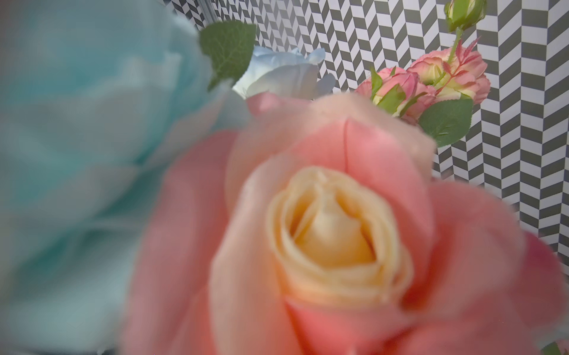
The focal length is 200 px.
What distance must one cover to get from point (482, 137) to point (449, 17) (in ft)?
0.97

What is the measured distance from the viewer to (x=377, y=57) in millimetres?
445

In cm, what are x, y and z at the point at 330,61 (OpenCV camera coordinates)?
(11.0, -29.1, 52.1)

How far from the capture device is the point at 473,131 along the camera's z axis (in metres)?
0.39

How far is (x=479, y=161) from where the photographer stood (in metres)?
0.40

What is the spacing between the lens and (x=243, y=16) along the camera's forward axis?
64.5 centimetres

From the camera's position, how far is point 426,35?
0.37m

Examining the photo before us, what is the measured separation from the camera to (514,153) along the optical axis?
35.9cm

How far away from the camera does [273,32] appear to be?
597 millimetres

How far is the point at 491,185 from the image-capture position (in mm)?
405

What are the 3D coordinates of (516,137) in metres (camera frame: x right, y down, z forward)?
(0.400, -0.070, 0.349)

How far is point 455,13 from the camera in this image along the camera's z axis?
189 millimetres

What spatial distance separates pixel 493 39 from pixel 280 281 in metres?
0.48

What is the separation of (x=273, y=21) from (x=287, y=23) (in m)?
0.06

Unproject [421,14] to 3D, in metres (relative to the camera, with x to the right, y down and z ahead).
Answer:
(0.243, -0.285, 0.365)

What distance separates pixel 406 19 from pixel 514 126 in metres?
0.26

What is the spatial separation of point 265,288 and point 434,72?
0.24 meters
